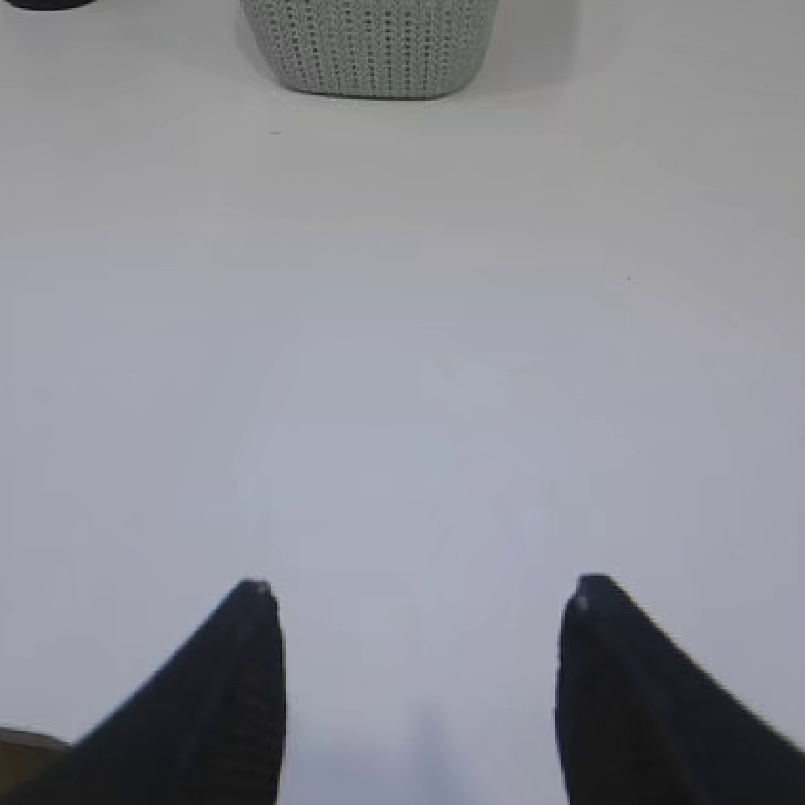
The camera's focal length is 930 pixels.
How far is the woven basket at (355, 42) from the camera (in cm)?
52.4
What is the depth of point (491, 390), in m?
0.413
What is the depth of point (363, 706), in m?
0.328
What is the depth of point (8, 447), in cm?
39.6
